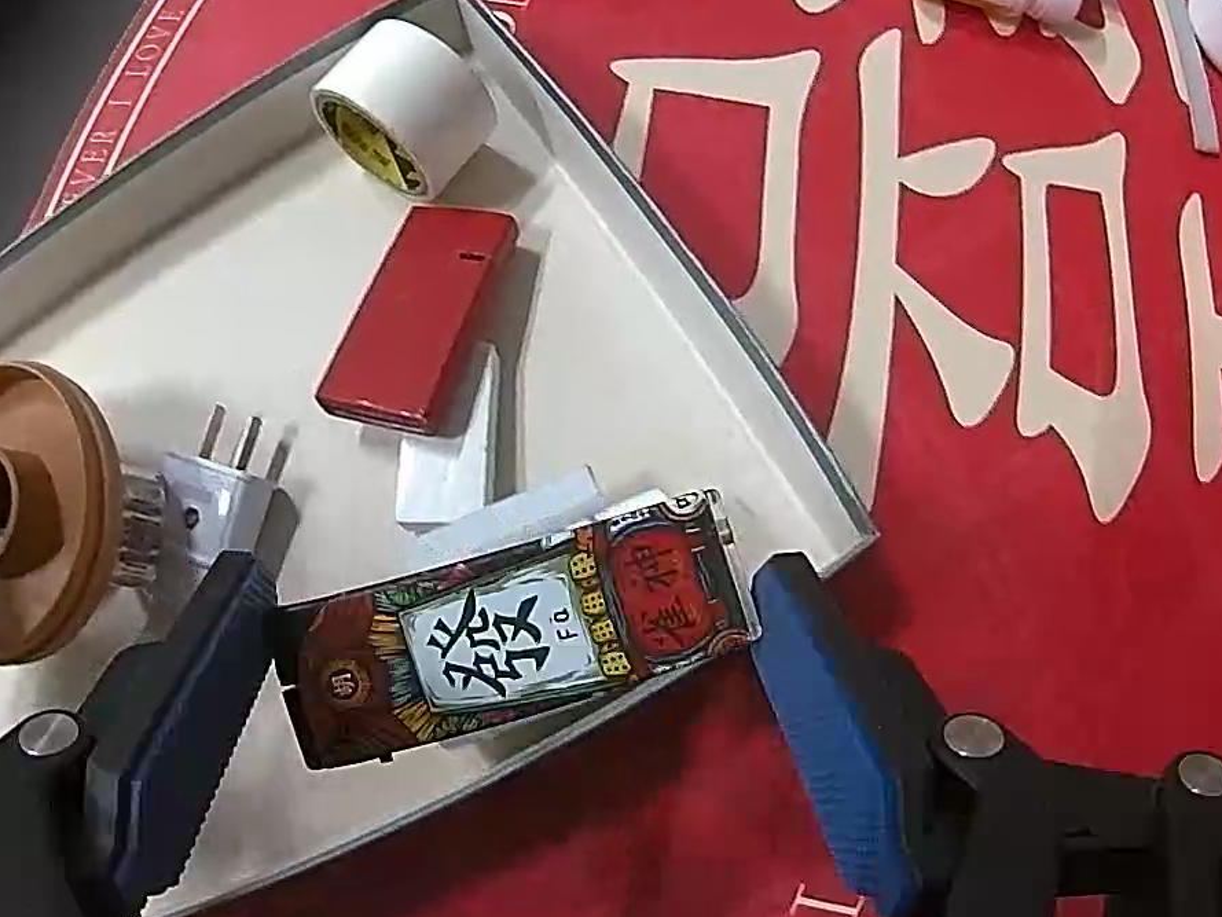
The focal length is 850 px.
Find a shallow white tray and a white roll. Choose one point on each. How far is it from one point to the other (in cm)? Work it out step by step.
Shallow white tray: pixel (210, 270), depth ≈ 26.2 cm
White roll: pixel (402, 102), depth ≈ 21.8 cm
Gap in the image plane ≈ 7.9 cm
Depth gap = 26.2 − 21.8 = 4.4 cm
Straight-line distance = √(gap in the image plane² + depth gap²) = √(7.9² + 4.4²) = 9.0 cm
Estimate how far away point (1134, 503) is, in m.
0.19
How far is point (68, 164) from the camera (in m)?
0.30
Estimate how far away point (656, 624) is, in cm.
10.9
